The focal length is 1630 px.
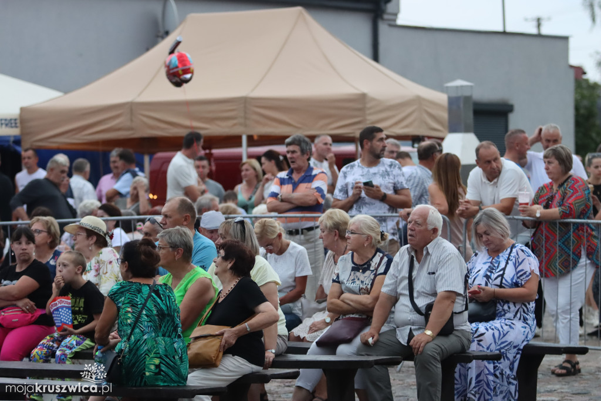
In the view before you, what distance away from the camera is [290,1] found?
135ft

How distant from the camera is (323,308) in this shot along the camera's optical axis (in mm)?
13734

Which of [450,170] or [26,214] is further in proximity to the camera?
[26,214]

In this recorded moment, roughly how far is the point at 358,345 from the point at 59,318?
93.4 inches

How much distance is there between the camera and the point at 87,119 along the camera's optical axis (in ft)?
74.6

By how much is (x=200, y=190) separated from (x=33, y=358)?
7.55 m

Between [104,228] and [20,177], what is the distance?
10330mm

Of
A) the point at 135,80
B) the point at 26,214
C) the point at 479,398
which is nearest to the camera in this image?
the point at 479,398

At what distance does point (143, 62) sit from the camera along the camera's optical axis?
25.0 meters

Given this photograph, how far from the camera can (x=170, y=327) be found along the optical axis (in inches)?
387

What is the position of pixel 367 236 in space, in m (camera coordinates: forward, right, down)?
(12.13, 0.50, 0.27)

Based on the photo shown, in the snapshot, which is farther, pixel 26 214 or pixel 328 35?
pixel 328 35

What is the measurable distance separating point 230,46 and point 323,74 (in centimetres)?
221

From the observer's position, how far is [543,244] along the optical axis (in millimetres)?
14477

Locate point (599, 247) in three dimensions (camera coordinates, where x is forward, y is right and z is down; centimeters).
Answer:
(1419, 260, 41)

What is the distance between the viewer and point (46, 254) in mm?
14555

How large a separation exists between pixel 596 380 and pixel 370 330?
10.1 ft

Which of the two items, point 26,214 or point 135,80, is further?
point 135,80

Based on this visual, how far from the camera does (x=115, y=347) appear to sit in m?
10.6

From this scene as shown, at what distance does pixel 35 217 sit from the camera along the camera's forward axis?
585 inches

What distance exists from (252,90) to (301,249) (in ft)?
26.8

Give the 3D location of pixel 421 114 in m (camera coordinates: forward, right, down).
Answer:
(22.62, 1.68, -1.18)

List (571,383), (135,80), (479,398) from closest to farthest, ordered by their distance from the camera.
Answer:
(479,398) < (571,383) < (135,80)
